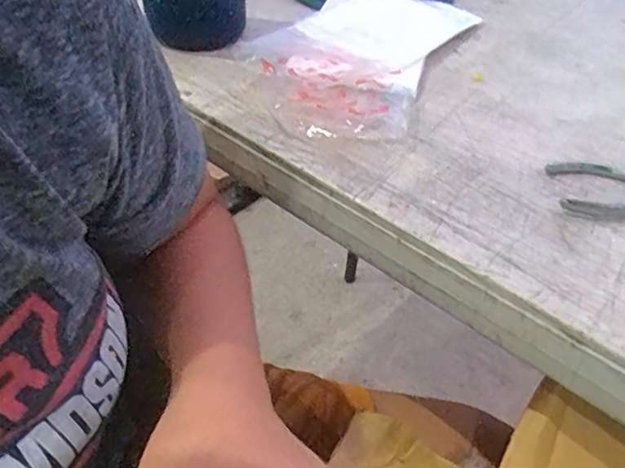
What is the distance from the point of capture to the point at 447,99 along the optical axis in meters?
0.469

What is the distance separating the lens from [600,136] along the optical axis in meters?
0.436

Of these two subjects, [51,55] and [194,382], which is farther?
[194,382]

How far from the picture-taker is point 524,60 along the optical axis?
21.22 inches

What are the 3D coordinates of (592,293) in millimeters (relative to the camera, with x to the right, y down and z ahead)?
(166, 35, 332)

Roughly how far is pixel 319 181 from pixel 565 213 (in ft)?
0.548

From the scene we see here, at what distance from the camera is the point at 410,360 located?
1177mm

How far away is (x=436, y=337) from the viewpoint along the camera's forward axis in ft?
3.905

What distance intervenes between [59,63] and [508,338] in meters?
0.287

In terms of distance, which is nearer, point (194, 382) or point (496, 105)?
point (194, 382)

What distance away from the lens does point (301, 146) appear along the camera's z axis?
0.421 meters

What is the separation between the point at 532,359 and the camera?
344 millimetres

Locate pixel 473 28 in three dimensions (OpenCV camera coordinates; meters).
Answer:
(0.163, -0.209, 0.570)

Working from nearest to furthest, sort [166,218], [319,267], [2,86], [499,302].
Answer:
[2,86] < [166,218] < [499,302] < [319,267]

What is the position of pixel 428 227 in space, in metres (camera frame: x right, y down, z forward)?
(0.076, -0.005, 0.368)

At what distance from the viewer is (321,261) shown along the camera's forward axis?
1.312 metres

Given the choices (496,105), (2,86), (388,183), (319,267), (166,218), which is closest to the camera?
(2,86)

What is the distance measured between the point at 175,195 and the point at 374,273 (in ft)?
3.256

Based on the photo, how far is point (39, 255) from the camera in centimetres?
22.0

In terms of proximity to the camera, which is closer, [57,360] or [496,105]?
[57,360]

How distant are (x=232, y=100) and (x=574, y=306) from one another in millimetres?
296

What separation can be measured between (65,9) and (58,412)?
0.542ft

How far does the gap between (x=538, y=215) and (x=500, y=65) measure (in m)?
0.211
